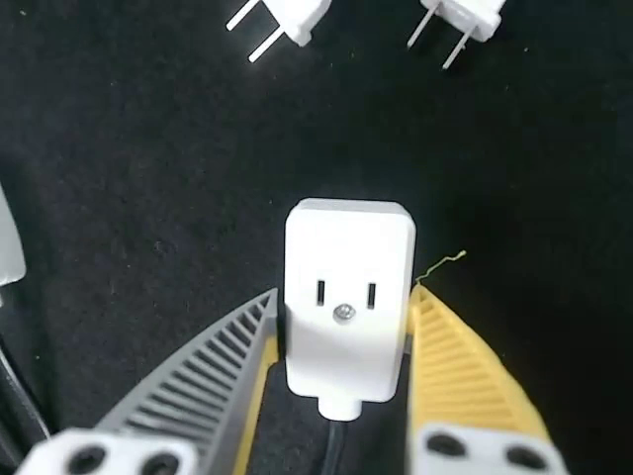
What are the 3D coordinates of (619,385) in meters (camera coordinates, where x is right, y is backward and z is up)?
(0.100, -0.143, -0.049)

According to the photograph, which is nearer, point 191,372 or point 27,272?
point 191,372

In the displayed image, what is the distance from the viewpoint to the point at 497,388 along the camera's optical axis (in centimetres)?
8.8

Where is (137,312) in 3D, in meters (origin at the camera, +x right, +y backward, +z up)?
(-0.062, -0.167, -0.030)

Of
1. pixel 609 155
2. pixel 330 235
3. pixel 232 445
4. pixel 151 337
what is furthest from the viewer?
pixel 151 337

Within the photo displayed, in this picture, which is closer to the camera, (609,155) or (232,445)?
(232,445)

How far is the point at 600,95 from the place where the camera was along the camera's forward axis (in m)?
0.14

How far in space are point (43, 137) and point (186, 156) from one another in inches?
2.20

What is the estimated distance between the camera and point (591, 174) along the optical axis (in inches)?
5.52

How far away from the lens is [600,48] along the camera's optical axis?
137mm

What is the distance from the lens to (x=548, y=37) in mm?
139

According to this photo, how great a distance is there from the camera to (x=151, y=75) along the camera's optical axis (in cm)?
15.9

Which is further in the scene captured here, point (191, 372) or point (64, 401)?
point (64, 401)

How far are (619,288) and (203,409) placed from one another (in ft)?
0.43

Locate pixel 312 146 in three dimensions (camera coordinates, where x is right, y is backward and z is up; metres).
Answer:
(0.002, -0.153, 0.029)

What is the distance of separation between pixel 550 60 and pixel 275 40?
8.7 centimetres

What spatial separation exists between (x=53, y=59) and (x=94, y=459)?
146mm

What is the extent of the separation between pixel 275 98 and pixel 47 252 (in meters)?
0.10

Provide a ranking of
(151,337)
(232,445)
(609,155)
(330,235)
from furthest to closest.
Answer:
(151,337) > (609,155) > (330,235) > (232,445)

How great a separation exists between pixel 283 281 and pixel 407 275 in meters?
0.06

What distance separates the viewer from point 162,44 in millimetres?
158

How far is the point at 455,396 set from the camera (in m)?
0.09

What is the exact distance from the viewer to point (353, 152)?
0.15 metres
